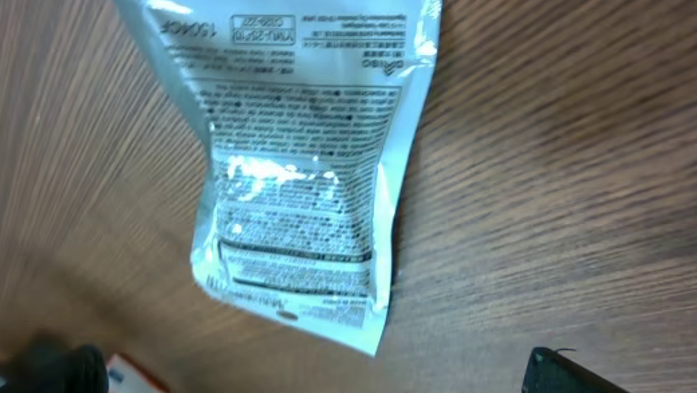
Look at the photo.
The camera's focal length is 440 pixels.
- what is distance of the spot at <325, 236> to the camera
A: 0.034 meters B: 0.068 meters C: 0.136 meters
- C
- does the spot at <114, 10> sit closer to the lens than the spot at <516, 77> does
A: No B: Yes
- A
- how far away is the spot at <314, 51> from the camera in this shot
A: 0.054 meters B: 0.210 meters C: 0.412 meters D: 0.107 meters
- D
